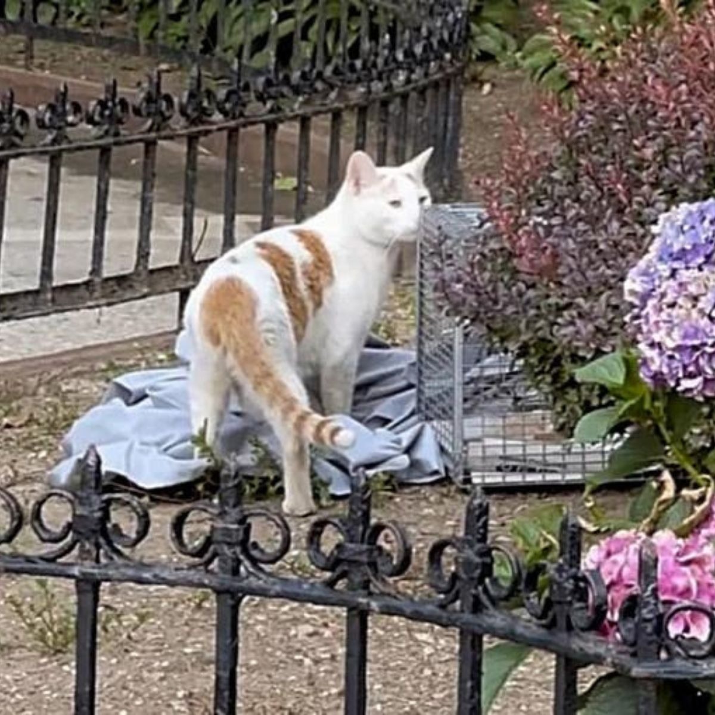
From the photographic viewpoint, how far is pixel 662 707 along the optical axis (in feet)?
8.98

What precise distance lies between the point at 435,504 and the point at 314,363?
54 cm

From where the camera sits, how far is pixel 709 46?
455 cm

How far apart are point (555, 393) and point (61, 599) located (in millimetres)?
1179

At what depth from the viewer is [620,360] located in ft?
10.6

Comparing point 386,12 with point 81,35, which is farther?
point 81,35

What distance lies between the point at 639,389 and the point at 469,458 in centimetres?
233

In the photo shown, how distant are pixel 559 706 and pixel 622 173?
7.09 feet

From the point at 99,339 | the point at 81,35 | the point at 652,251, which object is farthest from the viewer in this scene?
the point at 81,35

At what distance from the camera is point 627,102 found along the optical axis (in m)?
4.71

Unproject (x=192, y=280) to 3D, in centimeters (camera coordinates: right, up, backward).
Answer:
(-51, 24, -687)

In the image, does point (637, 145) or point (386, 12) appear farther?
point (386, 12)

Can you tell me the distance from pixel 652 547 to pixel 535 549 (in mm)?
497

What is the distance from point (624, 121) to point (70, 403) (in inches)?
85.8

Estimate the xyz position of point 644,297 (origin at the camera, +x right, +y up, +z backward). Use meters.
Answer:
(0.40, 0.08, -3.05)

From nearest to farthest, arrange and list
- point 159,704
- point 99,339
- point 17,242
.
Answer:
1. point 159,704
2. point 99,339
3. point 17,242

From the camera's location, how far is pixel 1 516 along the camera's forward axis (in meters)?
5.23

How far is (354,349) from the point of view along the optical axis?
5.75m

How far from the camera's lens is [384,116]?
746cm

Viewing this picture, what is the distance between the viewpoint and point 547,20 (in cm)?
644

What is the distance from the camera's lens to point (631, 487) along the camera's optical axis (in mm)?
5480

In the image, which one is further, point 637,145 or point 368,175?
point 368,175

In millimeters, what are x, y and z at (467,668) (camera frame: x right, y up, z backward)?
(135, -382, -2723)
